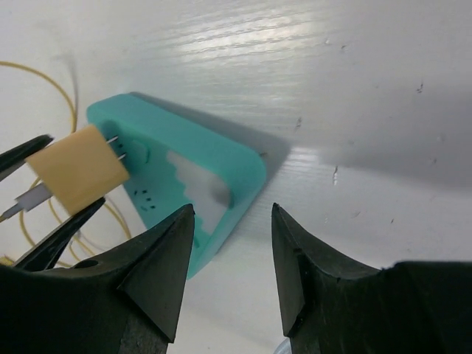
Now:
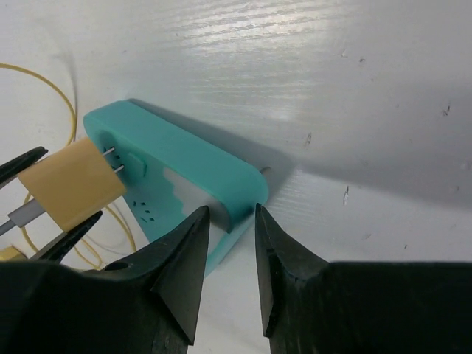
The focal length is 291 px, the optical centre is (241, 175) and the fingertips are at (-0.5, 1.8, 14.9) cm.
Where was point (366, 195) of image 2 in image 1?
[353, 174]
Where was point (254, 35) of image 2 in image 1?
[246, 29]
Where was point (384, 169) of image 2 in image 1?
[369, 148]
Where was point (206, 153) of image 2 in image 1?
[206, 137]
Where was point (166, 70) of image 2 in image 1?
[164, 65]
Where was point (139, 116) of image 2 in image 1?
[140, 107]
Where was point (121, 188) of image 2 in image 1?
[124, 175]
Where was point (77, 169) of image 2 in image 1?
[84, 151]
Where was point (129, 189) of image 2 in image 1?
[131, 176]
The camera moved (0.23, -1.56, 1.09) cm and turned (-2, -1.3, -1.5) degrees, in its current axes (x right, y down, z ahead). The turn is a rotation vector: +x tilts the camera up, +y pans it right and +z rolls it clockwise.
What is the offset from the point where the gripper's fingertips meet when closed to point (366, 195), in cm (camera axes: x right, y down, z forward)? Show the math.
Match in image 1: (353, 174)
Lens distortion: small
Corrected for the turn = (353, 174) rotated by (2, 1.3, 1.5) degrees = (361, 167)
Shift in y = 167 - 195 = -28 px
Pixels from centre = 167 - 175 = -8 px
Depth = (focal length · move down - pixels from centre · move ahead) / shift = (291 · (-1.56) - (-8) · 1.09) / (-28) = (-453.96 - (-8.72)) / (-28) = -445.24 / (-28) = 15.9 cm
Right of the camera = (x - centre x) · depth / focal length = (366 - 241) · 15.9 / 291 = 6.8 cm
Down from the camera = (y - centre y) · depth / focal length = (195 - 175) · 15.9 / 291 = 1.1 cm
Offset = (right, down, depth) - fingertips = (6.8, 1.1, 15.9) - (-0.5, 1.8, 14.9) = (7.3, -0.7, 1.0) cm
Would the fingertips close on that exact spot? no
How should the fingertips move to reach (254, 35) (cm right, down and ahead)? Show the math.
Match in image 1: (246, 29)
Lens distortion: small
Corrected for the turn = (246, 29) rotated by (2, 1.3, 1.5) degrees = (257, 16)
Shift in y = 16 - 35 = -19 px
Pixels from centre = 16 - 175 = -159 px
Depth = (focal length · move down - pixels from centre · move ahead) / shift = (291 · (-1.56) - (-159) · 1.09) / (-19) = (-453.96 - (-173.31)) / (-19) = -280.65 / (-19) = 14.8 cm
Right of the camera = (x - centre x) · depth / focal length = (254 - 241) · 14.8 / 291 = 0.7 cm
Down from the camera = (y - centre y) · depth / focal length = (35 - 175) · 14.8 / 291 = -7.1 cm
Offset = (right, down, depth) - fingertips = (0.7, -7.1, 14.8) - (-0.5, 1.8, 14.9) = (1.2, -8.9, -0.1) cm
Would the fingertips close on that exact spot? no
